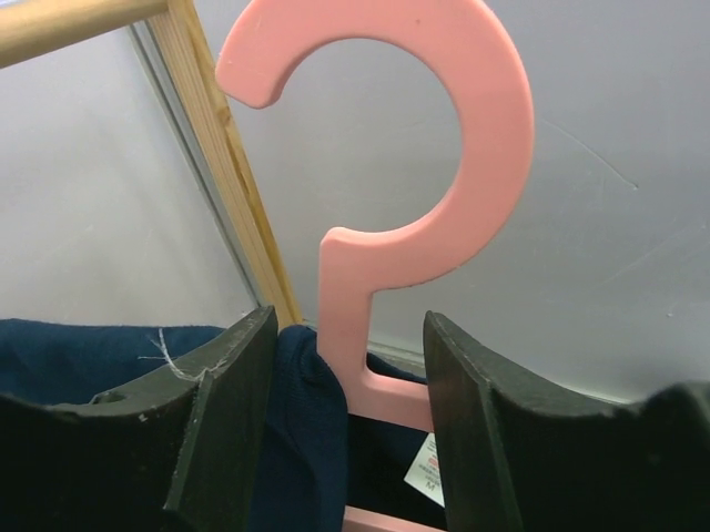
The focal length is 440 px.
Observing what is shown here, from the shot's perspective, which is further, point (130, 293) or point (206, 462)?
point (130, 293)

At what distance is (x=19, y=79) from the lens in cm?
46.7

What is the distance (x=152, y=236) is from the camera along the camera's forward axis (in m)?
0.647

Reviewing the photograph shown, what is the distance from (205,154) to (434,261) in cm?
37.5

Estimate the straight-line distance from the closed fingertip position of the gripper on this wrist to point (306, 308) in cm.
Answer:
71.3

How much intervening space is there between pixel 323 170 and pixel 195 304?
33.2 centimetres

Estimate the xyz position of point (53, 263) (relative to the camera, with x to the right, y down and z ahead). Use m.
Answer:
(-0.370, -0.006, 0.528)

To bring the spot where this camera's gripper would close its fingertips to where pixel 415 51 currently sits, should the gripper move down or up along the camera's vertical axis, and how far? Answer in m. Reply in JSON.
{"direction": "up", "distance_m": 0.063}

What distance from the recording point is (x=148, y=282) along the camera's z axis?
0.652 meters

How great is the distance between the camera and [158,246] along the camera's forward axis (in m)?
0.658

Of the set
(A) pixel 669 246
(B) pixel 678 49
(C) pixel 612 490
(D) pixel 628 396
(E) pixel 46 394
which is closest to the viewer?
(C) pixel 612 490

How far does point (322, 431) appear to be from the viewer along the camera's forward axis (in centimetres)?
14.2

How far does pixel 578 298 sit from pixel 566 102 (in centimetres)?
25.8

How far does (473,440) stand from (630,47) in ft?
1.392

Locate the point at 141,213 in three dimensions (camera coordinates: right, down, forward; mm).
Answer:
(-308, -79, 623)

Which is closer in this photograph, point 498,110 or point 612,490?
point 612,490

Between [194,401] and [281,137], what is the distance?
1.898ft

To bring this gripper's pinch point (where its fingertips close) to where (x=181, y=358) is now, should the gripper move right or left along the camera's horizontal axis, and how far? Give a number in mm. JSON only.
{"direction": "left", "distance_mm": 37}

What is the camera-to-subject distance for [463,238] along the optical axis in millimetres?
107

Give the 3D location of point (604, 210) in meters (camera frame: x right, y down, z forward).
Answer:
(0.272, -0.064, 0.472)

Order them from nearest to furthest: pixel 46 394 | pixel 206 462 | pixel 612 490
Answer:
pixel 612 490, pixel 206 462, pixel 46 394

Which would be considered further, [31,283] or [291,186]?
[291,186]

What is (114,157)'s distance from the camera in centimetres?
57.5

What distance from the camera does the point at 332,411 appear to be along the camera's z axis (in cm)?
14.1

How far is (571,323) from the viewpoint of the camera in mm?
589

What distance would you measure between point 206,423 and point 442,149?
484mm

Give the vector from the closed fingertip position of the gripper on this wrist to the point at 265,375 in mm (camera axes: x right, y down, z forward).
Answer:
(-24, 14, -23)
